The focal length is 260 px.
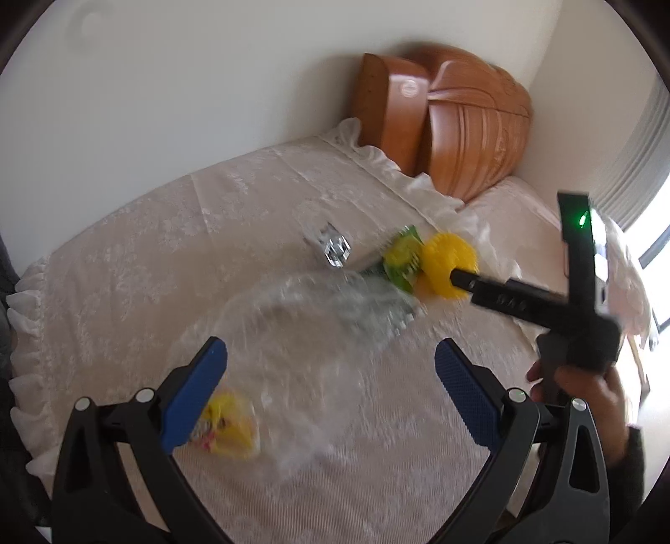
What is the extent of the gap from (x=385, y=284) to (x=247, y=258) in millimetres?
154

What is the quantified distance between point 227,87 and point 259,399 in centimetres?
41.3

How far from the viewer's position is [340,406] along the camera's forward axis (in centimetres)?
21.2

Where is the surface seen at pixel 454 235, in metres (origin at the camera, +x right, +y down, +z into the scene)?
(0.152, -0.046, 0.292)

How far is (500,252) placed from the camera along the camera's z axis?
0.840m

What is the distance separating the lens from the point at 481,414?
0.226ft

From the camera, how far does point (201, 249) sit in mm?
281

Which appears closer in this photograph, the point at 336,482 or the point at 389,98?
the point at 336,482

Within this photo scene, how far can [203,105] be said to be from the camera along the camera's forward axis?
293 millimetres

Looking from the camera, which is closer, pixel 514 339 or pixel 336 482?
pixel 336 482

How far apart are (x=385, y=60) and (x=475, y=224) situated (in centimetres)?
32.4

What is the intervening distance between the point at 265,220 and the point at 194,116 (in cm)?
20.9

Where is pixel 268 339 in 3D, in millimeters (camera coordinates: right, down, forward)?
(-60, 63, 237)

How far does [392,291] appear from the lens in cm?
23.9

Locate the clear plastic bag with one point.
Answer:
[302,334]

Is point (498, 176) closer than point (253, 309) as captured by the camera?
No

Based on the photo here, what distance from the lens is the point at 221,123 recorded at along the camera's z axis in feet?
1.105

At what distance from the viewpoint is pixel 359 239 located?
0.322 m
